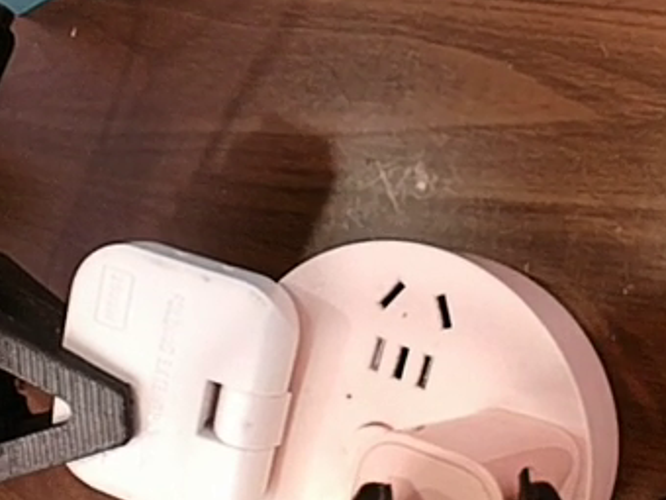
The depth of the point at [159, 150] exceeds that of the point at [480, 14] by 71 mm.
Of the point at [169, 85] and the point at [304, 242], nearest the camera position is the point at [304, 242].
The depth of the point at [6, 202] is 317 mm.
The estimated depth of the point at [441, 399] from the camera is 142 mm.
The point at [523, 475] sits 95 mm from the camera.
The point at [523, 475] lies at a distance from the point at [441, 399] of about 47 mm.
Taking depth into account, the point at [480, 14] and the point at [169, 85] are 130 mm apart.
